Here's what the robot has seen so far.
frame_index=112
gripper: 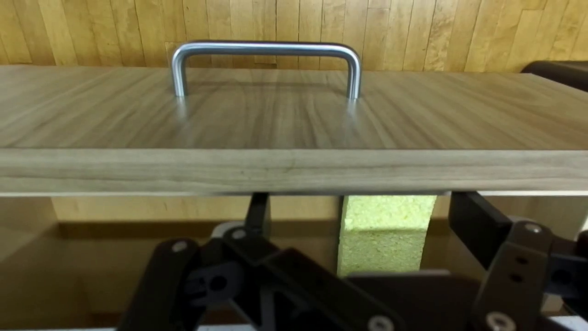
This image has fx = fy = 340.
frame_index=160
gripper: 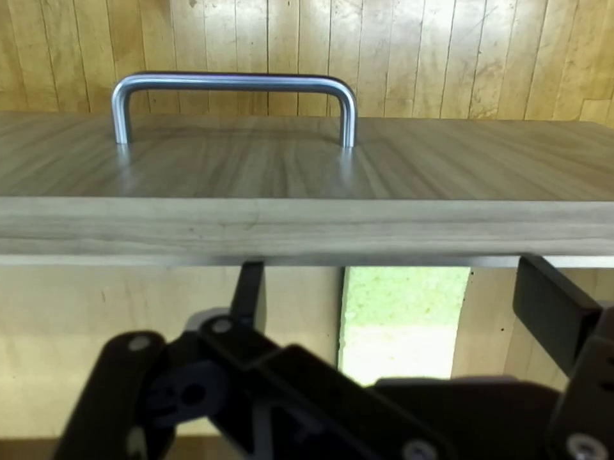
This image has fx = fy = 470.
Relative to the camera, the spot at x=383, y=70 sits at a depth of 0.906 m.
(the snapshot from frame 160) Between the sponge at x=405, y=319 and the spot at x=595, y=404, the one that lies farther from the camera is the sponge at x=405, y=319.
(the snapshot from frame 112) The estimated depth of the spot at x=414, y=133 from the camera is 0.152 m.
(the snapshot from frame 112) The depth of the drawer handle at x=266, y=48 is 0.184 m.
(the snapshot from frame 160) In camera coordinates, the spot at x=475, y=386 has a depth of 0.094 m.
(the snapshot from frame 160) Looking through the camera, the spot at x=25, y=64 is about 0.867 m away.
